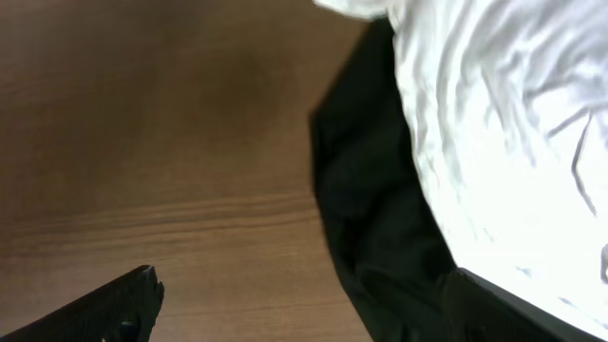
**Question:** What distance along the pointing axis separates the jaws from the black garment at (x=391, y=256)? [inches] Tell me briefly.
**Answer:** 4.6 in in the pointing direction.

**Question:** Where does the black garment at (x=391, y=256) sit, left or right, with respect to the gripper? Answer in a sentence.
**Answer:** The answer is right.

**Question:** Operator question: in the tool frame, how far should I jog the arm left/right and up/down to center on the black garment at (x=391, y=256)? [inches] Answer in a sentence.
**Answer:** Shift 2.7 in to the right and 3.5 in down.

